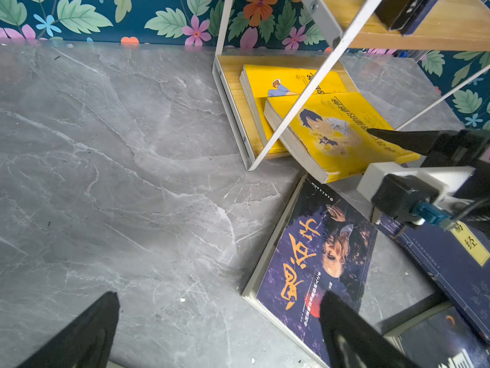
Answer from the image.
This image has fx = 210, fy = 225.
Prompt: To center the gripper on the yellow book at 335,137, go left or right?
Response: right

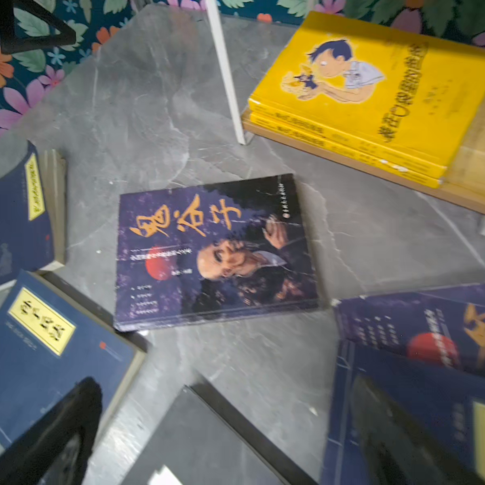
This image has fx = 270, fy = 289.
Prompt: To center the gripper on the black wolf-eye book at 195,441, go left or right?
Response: left

